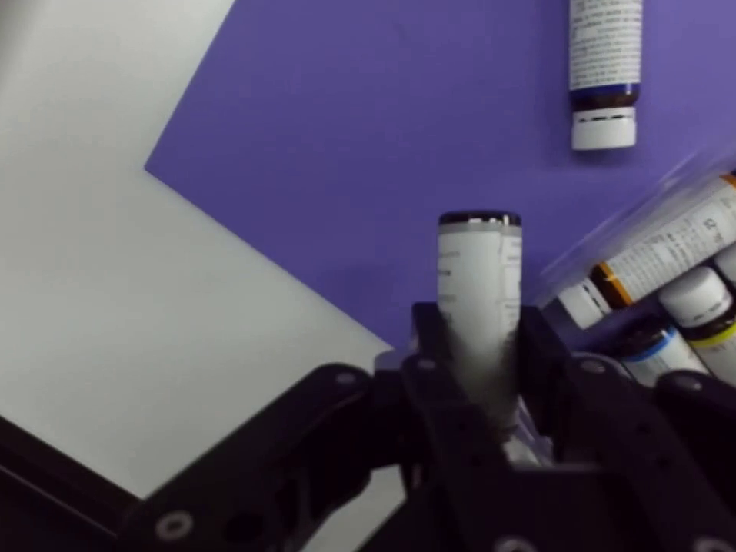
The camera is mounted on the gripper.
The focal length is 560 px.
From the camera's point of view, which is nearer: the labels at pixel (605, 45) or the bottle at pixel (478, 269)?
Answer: Should be the bottle.
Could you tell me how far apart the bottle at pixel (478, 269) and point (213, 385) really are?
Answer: Just about 16.9 cm.
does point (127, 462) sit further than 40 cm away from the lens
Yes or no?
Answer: No
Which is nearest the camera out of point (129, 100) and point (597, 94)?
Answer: Point (597, 94).
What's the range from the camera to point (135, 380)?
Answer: I'd estimate 28.0 cm.
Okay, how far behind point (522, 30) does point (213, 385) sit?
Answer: By about 5.7 cm.
